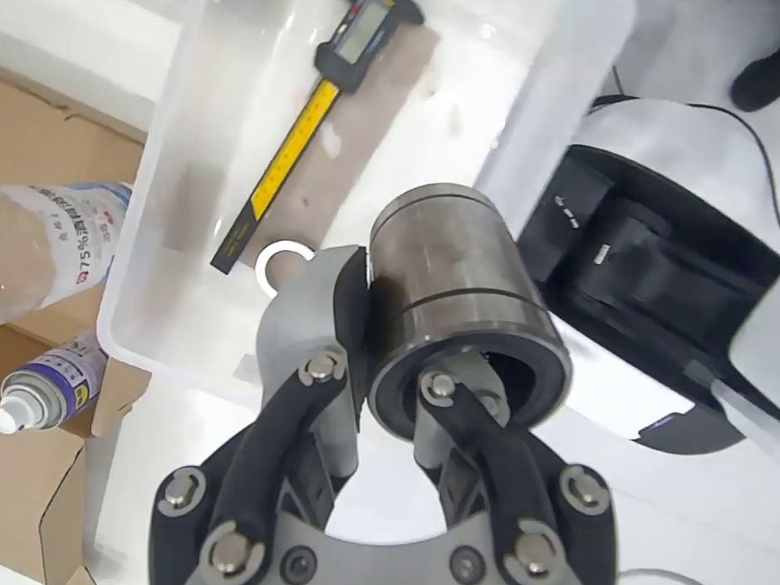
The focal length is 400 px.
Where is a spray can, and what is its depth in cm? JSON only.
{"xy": [50, 390], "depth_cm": 24.1}
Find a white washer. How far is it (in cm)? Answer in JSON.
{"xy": [279, 258], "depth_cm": 31.1}
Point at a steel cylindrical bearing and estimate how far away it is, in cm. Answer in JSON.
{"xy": [460, 291], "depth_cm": 11.2}
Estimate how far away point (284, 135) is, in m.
0.289
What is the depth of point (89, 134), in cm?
28.5
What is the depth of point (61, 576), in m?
0.310
